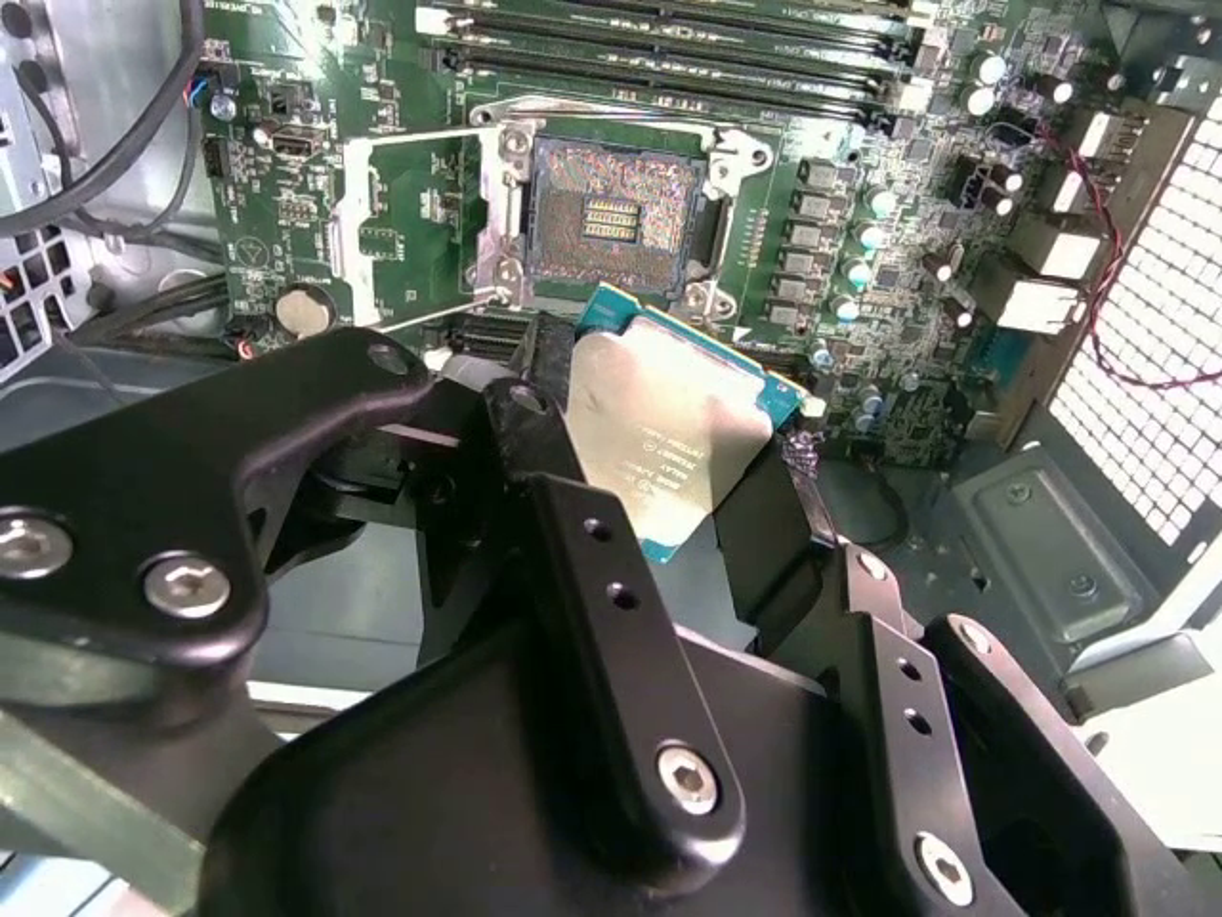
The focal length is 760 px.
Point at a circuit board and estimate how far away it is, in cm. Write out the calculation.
Pixel: (434, 170)
Edge pixels: (222, 233), (1007, 233)
Apparent size = 1007 - 222 = 785 px
Physical size ≈ 28.6 cm
Depth = focal length · physical size / apparent size = 760 · 28.6 / 785 = 27.7 cm
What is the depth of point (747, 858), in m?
0.066
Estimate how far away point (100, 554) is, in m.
0.061
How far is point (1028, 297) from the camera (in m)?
0.255
